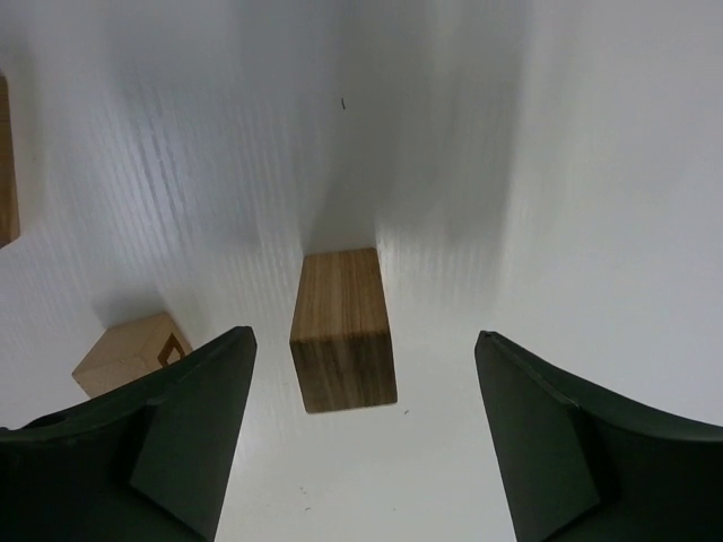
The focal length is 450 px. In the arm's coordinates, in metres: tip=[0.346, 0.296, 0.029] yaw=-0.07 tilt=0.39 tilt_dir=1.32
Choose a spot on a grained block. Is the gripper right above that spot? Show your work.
Grained block: pixel (8, 197)
Spot straight below the gripper: (361, 340)
Gap right in the picture ~ -0.123 m
Gap up in the picture ~ 0.041 m
Picture right, in the arm's axes = (cos(yaw), sin(yaw)) = (cos(-0.07), sin(-0.07)) = (0.998, -0.070)
Picture up, in the arm's axes = (-sin(yaw), cos(yaw)) = (0.070, 0.998)
Move = gap right * picture right + gap up * picture up = -0.123 * (0.998, -0.070) + 0.041 * (0.070, 0.998) = (-0.120, 0.050) m
Target = tip + move = (0.346, 0.296) + (-0.120, 0.050) = (0.226, 0.346) m
Distance to move = sqrt((-0.120)**2 + 0.050**2) = 0.130 m
Lined up (within 0.02 m)? 0.130 >= 0.02, so no
